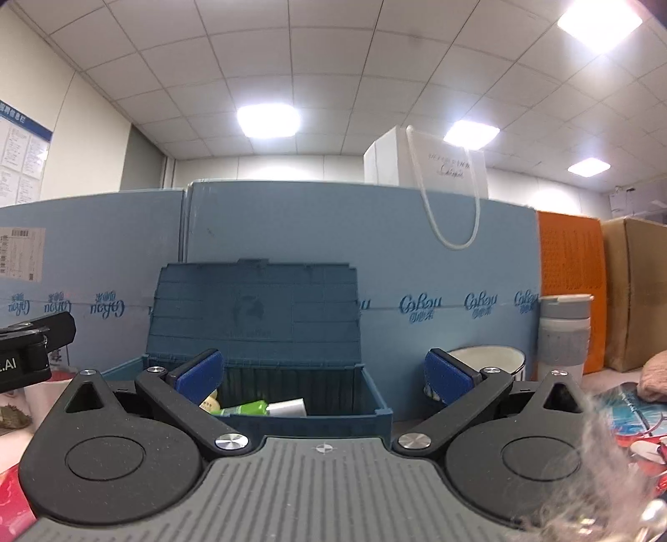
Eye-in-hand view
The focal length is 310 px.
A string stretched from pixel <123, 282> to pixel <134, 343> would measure 76 mm.
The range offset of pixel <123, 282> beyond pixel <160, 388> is 247 mm.
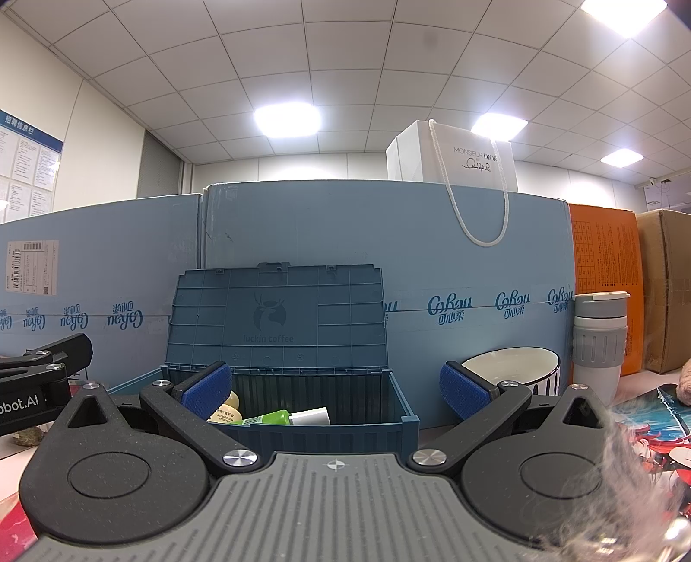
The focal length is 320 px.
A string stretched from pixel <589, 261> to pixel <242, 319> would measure 500 mm.
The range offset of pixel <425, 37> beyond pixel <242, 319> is 1463 mm.
